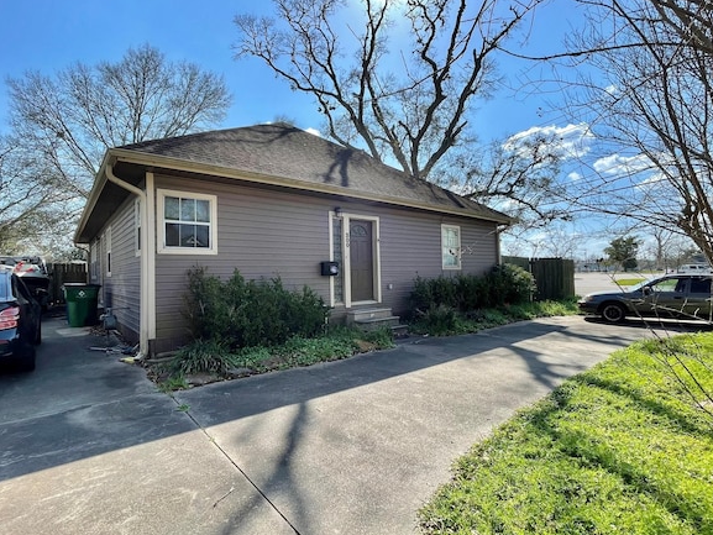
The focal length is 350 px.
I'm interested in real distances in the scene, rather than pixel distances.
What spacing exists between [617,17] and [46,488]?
467cm

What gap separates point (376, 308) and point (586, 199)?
6136mm

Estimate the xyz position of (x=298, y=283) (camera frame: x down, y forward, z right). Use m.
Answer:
(0.32, 6.93, -1.15)

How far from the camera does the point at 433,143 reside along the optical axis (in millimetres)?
19194

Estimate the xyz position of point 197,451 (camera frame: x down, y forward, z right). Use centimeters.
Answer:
(142, 271, -124)

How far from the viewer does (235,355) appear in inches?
203

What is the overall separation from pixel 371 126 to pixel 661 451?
19.7 meters

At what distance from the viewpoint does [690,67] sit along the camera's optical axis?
208 centimetres

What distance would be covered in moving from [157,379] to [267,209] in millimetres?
3359

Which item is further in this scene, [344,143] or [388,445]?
[344,143]

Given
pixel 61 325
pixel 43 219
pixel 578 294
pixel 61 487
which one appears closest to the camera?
pixel 61 487

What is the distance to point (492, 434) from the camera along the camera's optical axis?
9.88ft

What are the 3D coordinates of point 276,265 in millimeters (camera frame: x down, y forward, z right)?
(-47, 6610, -1520)

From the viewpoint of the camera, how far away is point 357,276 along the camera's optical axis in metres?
8.07

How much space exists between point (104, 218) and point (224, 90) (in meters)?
14.3

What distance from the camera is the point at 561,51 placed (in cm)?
232

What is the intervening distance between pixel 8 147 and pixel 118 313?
656 inches

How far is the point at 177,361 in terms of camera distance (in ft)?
15.5

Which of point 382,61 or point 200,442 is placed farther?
point 382,61

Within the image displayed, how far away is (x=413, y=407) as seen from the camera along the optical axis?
3.67 m

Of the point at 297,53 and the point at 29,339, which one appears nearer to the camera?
the point at 29,339

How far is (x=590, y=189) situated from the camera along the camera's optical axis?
2.13 metres

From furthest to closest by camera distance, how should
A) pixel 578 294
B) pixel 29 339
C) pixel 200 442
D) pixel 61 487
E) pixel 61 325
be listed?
pixel 578 294
pixel 61 325
pixel 29 339
pixel 200 442
pixel 61 487
